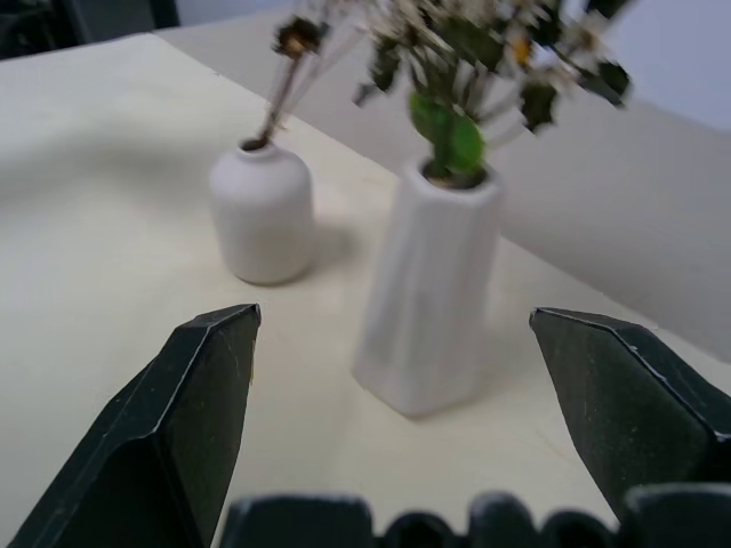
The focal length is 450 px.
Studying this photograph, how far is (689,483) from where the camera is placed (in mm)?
60

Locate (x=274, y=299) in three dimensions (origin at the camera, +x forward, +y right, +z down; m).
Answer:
(0.328, -0.061, 0.019)

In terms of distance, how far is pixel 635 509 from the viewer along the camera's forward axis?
0.050m

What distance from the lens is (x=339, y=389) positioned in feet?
0.908

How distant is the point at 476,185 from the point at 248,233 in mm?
164

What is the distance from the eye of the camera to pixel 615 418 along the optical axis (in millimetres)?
73

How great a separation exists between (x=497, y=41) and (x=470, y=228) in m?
0.073

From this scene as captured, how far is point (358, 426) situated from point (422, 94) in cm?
18.1

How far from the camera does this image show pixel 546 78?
17.2cm

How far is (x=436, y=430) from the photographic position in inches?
10.29

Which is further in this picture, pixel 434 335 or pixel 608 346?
pixel 434 335

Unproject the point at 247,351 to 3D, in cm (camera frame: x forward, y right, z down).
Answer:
(9.4, -2.3, 1.6)

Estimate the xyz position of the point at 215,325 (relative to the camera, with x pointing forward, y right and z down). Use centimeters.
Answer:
(7.7, -2.4, 0.9)

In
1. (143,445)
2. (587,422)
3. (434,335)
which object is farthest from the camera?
(434,335)

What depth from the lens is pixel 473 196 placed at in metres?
0.189

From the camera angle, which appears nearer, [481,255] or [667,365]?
[667,365]

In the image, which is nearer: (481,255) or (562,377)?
(562,377)

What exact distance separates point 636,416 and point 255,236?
0.263 m

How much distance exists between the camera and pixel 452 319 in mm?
225

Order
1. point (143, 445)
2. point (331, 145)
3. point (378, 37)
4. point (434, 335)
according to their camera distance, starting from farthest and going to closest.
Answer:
point (331, 145)
point (434, 335)
point (378, 37)
point (143, 445)

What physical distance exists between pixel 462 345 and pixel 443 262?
2.26 inches

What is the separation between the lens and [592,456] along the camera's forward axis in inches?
3.09

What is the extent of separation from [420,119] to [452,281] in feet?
0.242
